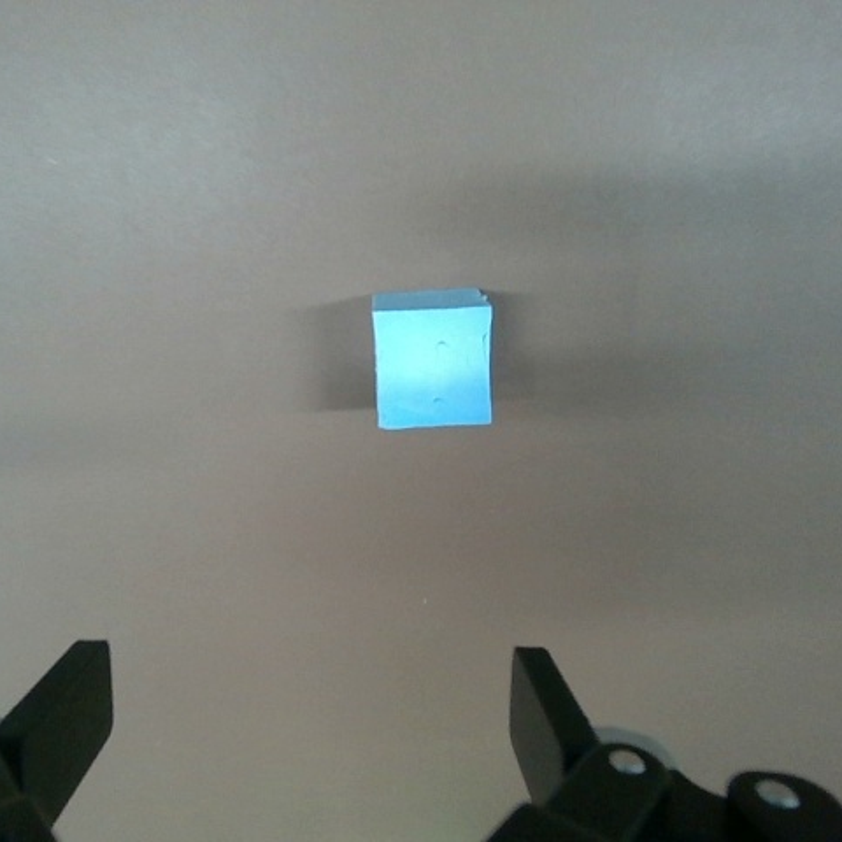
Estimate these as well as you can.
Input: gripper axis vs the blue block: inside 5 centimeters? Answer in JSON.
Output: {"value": false}
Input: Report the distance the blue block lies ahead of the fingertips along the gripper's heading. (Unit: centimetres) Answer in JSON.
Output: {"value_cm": 18.3}
